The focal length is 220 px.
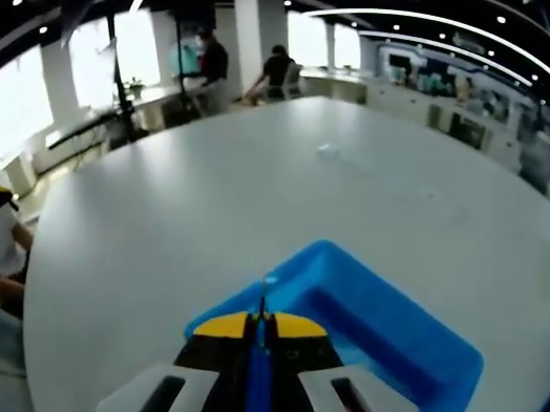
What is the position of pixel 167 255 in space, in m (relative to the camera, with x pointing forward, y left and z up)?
(0.226, 0.120, -0.056)

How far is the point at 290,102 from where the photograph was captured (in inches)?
34.14

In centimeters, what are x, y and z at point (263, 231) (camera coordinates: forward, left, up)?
(25.9, 1.3, -3.0)

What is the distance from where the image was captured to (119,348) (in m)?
0.130

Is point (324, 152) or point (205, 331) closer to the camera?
point (205, 331)

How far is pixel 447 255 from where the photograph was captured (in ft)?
0.698

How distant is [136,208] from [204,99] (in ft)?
6.757

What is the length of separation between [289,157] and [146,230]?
28.1 cm

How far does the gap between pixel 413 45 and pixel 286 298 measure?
582.7 centimetres

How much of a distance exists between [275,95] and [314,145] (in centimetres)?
231.6

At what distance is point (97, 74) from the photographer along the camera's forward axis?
20.55 inches

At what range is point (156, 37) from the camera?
2.606 meters

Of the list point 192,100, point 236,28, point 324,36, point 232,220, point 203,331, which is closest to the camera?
point 203,331

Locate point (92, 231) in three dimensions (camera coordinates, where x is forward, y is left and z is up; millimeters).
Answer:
(250, 271, -39)

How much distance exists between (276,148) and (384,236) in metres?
0.293

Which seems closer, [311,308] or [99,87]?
[311,308]

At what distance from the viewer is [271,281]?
5.77 inches

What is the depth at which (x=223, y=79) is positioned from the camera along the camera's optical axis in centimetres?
209.3

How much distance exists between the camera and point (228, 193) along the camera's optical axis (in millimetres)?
324

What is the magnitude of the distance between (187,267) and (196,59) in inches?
66.64

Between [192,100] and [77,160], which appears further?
[77,160]

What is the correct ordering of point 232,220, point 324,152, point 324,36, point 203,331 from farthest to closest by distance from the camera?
point 324,36 > point 324,152 > point 232,220 > point 203,331

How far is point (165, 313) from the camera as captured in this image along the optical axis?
168 millimetres
